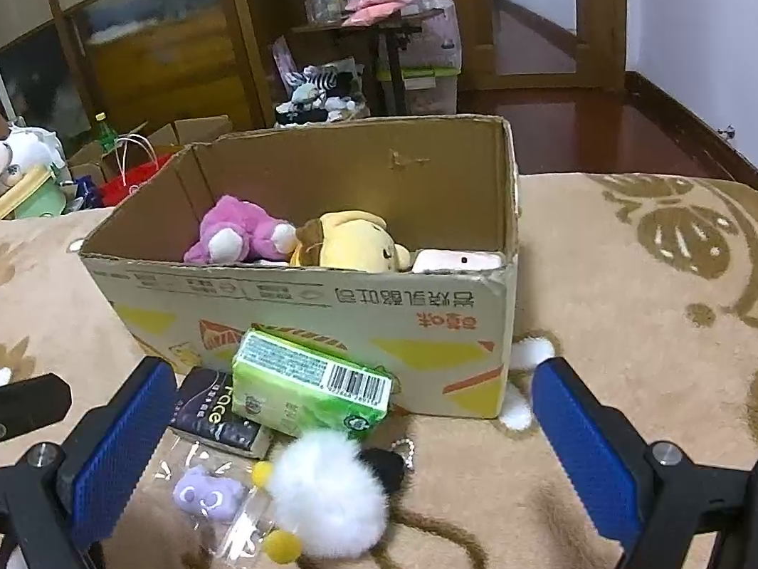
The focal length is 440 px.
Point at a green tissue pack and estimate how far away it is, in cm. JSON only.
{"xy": [311, 380], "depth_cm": 19.7}
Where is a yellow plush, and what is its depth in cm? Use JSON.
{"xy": [350, 252], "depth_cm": 26.8}
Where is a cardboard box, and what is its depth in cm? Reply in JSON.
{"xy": [329, 305], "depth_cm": 18.9}
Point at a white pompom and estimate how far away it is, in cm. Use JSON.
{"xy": [332, 494], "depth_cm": 15.9}
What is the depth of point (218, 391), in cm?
24.5
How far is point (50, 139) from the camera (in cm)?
100.4
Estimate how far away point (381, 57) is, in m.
1.520
